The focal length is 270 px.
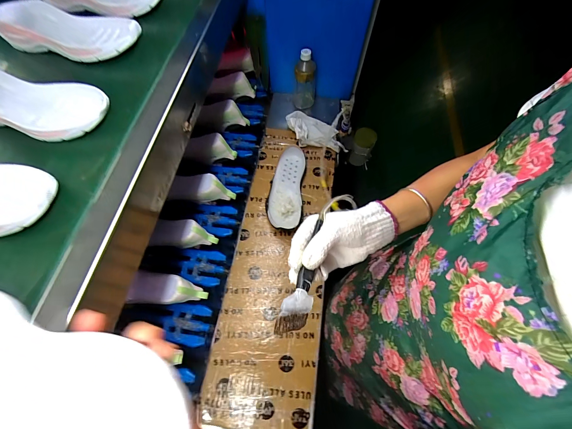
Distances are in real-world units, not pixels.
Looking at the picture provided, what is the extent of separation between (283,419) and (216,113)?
81.1 cm

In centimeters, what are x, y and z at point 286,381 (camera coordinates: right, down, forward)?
(0.0, 34.9, 56.0)

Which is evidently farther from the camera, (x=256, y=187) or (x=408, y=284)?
(x=256, y=187)

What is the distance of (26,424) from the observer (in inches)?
6.51

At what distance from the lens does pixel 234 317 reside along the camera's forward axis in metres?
0.613

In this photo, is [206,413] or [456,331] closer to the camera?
[456,331]

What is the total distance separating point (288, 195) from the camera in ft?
2.381

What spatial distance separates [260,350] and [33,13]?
0.724m

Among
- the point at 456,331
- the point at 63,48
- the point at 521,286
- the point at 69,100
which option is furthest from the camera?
the point at 63,48

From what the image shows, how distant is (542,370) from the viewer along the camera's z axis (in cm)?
16.3

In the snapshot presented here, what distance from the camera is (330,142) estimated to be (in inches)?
30.76

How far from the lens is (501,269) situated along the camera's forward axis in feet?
0.626

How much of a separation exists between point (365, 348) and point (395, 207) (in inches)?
9.21

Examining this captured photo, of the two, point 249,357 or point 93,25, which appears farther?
point 249,357

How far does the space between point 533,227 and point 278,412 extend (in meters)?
0.554

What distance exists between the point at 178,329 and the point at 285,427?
31.1cm

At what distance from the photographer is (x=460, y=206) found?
0.269 m

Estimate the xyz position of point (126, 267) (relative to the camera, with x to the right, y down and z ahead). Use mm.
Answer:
(-392, 129, 659)

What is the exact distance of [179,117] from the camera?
83.4cm

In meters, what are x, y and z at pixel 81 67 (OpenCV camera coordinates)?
(-0.330, -0.237, 0.432)

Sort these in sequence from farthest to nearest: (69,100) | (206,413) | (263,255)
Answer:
(263,255)
(206,413)
(69,100)

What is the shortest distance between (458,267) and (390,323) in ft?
0.633

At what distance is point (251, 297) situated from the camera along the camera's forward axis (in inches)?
24.93
